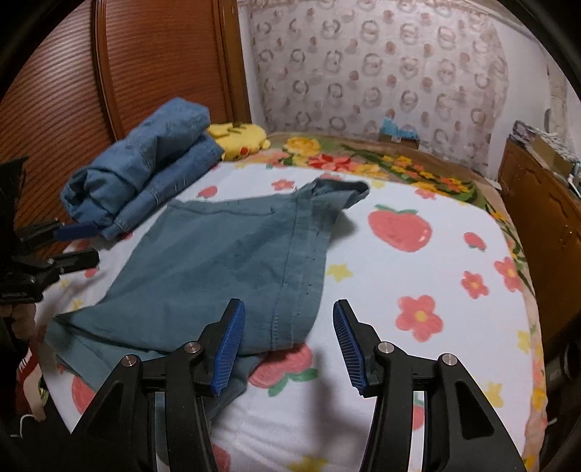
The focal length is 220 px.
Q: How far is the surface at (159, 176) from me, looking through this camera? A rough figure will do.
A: It's about 30 centimetres away.
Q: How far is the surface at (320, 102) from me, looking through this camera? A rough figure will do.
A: It's about 167 centimetres away.
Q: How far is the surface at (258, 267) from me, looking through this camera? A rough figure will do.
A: It's about 18 centimetres away.
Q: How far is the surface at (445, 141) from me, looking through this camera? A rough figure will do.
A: It's about 135 centimetres away.
